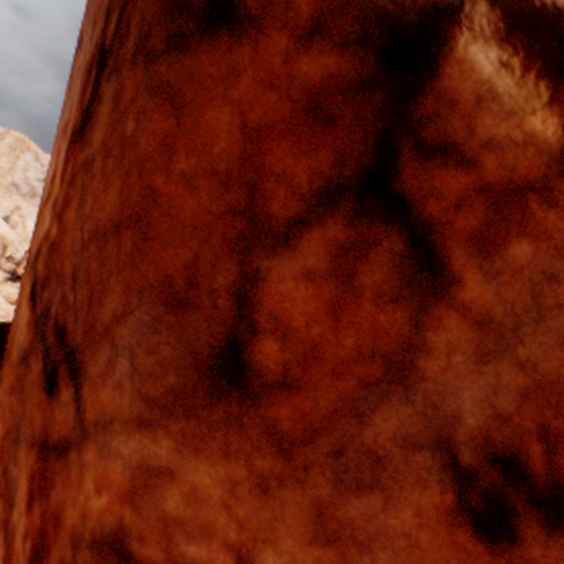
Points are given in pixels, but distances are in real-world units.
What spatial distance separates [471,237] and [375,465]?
83 cm

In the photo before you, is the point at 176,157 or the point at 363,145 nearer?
the point at 363,145

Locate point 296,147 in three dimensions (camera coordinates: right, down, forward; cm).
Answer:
(6, -45, 230)

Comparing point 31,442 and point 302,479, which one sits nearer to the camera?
point 302,479

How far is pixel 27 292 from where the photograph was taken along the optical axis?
395cm

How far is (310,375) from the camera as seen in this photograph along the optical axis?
2.24 metres

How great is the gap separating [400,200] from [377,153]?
6.8 inches

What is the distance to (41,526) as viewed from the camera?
3.43 m

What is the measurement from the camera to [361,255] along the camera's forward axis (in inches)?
84.8

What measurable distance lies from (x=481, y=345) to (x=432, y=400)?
0.80 feet

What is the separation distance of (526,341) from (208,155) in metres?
1.32

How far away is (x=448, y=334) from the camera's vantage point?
2080 mm

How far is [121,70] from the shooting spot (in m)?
2.87

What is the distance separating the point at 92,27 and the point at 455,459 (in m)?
2.88

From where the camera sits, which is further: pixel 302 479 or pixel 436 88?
pixel 302 479

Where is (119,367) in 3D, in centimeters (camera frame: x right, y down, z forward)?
(-66, 36, 271)

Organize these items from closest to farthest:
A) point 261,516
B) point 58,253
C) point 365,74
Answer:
point 365,74 < point 261,516 < point 58,253

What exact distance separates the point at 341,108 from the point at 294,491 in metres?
1.32

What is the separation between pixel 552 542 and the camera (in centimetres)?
204

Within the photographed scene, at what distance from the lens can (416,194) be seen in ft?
6.82

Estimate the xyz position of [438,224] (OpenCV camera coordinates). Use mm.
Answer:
(505, -175, 2067)

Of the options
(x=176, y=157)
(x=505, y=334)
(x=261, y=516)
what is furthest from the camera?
(x=176, y=157)

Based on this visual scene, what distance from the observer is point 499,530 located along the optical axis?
2080 millimetres
